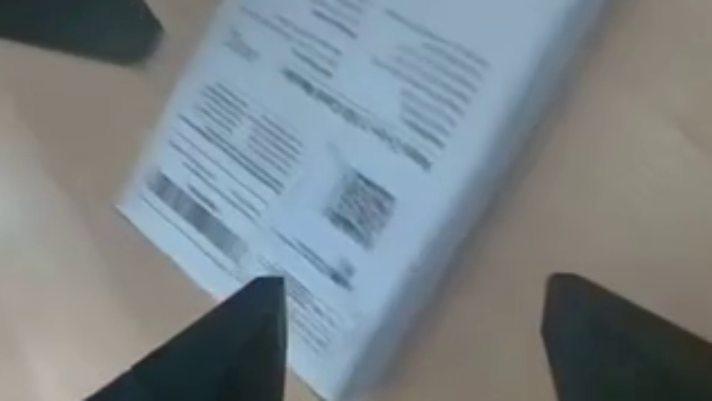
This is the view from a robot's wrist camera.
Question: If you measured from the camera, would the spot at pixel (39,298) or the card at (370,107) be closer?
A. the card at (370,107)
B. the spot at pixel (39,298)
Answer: A

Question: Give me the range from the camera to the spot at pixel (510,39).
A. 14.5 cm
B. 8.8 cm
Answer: A

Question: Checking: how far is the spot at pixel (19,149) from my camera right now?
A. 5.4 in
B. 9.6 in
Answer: B

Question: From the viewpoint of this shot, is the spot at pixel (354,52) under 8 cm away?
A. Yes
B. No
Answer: B

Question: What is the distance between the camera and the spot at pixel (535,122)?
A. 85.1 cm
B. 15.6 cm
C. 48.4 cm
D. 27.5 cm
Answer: B

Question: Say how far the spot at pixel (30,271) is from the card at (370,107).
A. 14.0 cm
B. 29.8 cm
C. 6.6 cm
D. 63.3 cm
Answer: A

